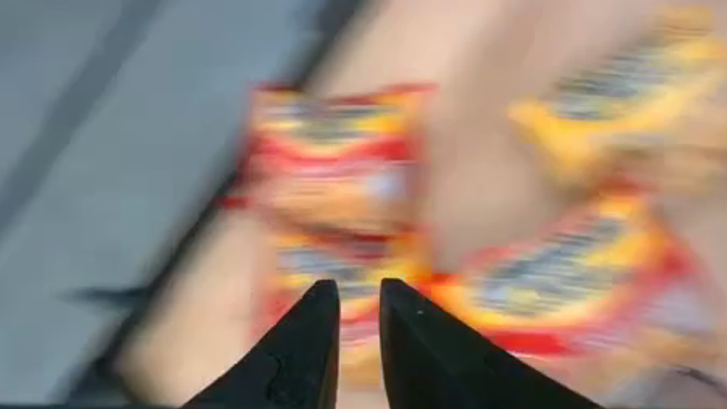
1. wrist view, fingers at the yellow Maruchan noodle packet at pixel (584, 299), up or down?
Down.
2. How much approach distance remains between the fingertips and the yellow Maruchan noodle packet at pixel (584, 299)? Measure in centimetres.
16.3 cm.
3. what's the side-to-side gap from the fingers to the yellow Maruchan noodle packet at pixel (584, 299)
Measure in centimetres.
Right by 14.6 cm.
